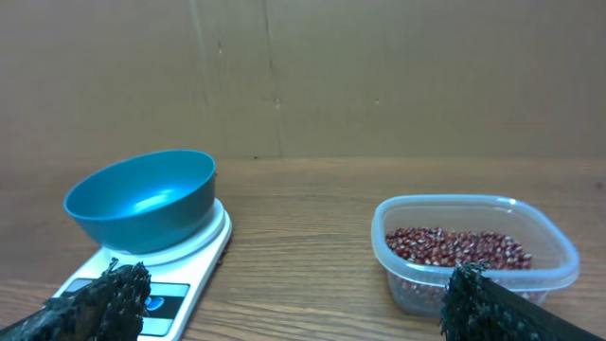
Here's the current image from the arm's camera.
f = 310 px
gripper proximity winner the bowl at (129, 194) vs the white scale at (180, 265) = the white scale
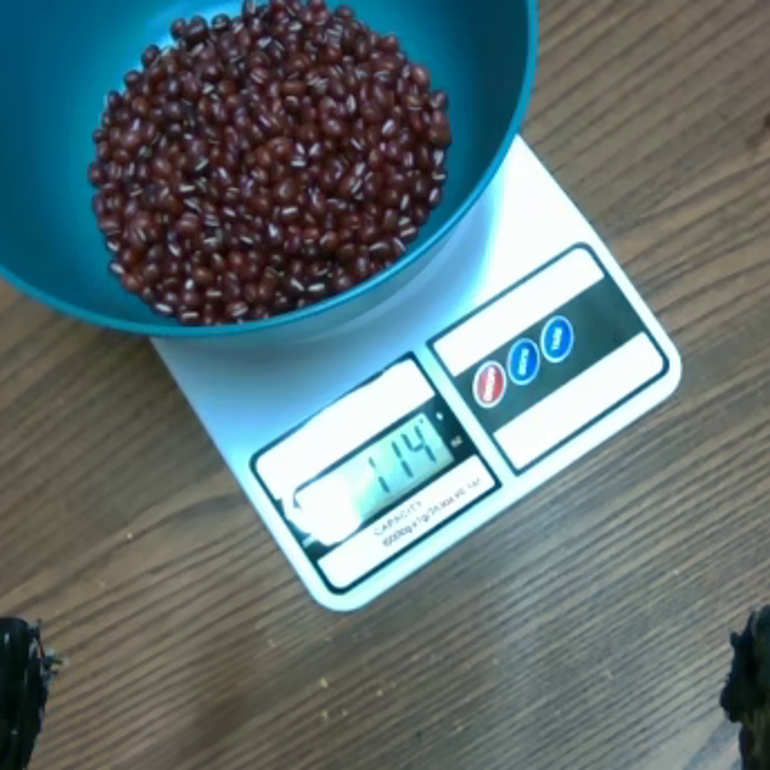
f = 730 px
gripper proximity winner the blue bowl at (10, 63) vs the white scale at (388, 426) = the white scale
